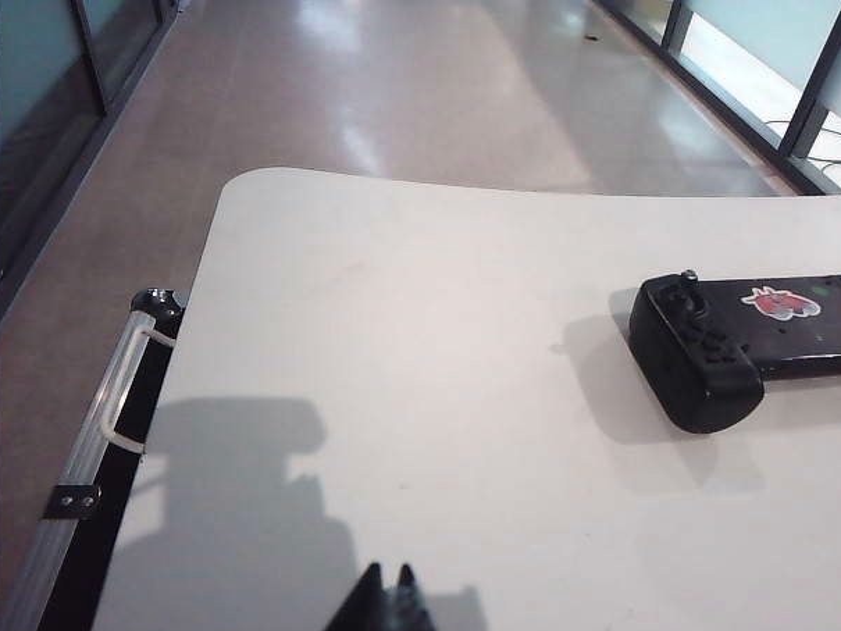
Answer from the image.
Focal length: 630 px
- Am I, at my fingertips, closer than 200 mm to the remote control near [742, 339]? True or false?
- False.
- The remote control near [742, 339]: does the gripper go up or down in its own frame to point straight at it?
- Down.
